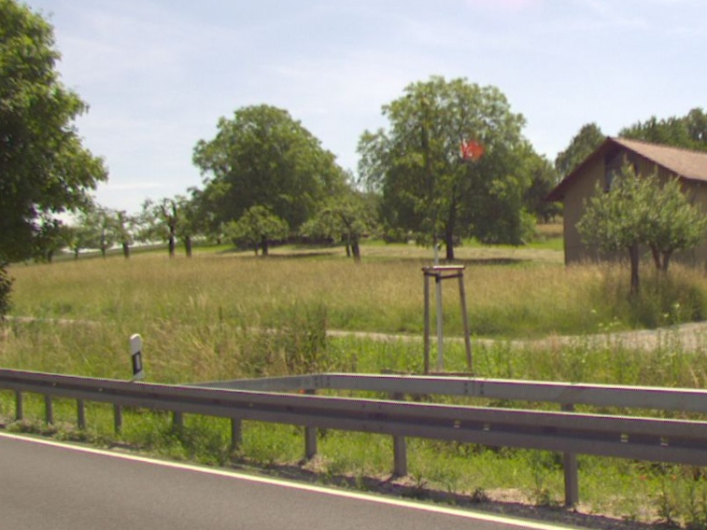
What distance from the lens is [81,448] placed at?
38.6 ft

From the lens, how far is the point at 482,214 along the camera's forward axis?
59859 millimetres

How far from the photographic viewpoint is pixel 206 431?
11.3 meters

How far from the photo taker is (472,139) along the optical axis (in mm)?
61559

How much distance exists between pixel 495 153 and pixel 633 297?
122ft

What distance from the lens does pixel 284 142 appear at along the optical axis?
250 ft

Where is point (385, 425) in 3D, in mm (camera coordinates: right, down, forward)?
(309, 1429, 8464)

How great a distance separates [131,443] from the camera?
11.8m

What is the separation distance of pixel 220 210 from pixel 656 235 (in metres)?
53.4

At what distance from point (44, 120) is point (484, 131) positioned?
132 ft

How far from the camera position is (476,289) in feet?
94.8

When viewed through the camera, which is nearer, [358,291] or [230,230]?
[358,291]

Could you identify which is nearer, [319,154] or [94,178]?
[94,178]

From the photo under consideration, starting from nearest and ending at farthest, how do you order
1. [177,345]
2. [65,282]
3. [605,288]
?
[177,345]
[605,288]
[65,282]

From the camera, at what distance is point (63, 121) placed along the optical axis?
2764 centimetres

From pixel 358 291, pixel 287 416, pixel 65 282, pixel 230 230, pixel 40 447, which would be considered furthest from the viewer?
pixel 230 230

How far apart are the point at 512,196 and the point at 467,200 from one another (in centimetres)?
294

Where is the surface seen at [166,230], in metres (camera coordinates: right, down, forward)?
(-14.50, -2.63, 75.34)

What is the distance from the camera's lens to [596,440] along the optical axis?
22.4 ft

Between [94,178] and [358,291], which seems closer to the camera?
[94,178]

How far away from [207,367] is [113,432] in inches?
79.1

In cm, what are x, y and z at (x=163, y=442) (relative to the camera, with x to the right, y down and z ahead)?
(-222, 206, 1123)

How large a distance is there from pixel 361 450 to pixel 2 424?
667 cm
